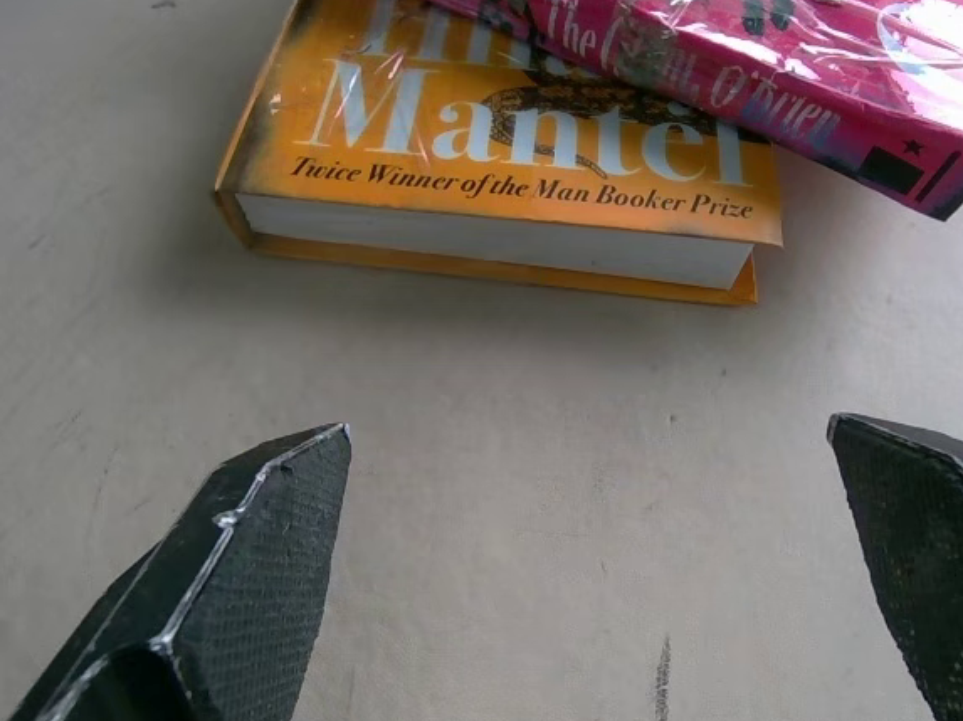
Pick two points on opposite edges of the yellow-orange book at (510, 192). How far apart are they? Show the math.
Actual size ≈ 15.2 cm
Endpoints: (254, 91), (756, 290)
Size in the image = sqrt((756 - 254)^2 + (290 - 91)^2) = 540 px
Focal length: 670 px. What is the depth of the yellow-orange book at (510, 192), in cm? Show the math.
Distance from the camera = focal length * actual size / size in the image = 670 * 15.2 / 540 = 18.9 cm
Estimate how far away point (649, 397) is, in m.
0.170
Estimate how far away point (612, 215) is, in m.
0.176
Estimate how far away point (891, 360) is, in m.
0.180
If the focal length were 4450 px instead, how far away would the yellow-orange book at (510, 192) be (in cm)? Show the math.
Distance from the camera = focal length * actual size / size in the image = 4450 * 15.2 / 540 = 125.3 cm
